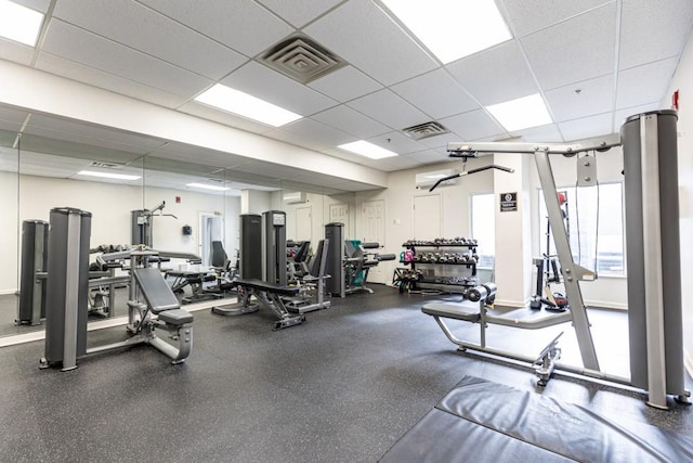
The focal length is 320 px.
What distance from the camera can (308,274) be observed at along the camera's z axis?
595cm

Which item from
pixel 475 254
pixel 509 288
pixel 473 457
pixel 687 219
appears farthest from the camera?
pixel 475 254

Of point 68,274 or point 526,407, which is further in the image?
point 68,274

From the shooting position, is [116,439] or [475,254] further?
[475,254]

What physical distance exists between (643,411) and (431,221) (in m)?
5.48

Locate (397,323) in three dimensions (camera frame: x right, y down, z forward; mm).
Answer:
(712, 1273, 4426)

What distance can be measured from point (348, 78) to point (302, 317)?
10.2 ft

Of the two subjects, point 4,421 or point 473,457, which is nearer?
point 473,457

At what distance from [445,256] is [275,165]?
386 cm

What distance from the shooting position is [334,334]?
3.94 meters

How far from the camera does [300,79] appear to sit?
3410mm

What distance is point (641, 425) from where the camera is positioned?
1.93 m

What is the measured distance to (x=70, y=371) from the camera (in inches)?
113

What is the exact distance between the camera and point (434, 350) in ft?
10.9

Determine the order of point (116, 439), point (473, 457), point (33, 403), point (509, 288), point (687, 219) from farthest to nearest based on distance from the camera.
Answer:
point (509, 288)
point (687, 219)
point (33, 403)
point (116, 439)
point (473, 457)

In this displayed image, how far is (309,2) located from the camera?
7.56 feet

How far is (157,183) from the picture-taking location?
5.70m

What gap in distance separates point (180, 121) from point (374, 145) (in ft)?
10.4

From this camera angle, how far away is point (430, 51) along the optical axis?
2.93 meters

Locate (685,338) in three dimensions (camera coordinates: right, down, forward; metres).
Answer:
(2.98, 0.94, 2.81)

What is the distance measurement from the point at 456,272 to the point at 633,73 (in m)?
4.51

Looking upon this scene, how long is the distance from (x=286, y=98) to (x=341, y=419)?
3395 millimetres

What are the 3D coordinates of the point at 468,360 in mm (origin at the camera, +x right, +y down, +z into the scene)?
(1153, 1220, 3027)
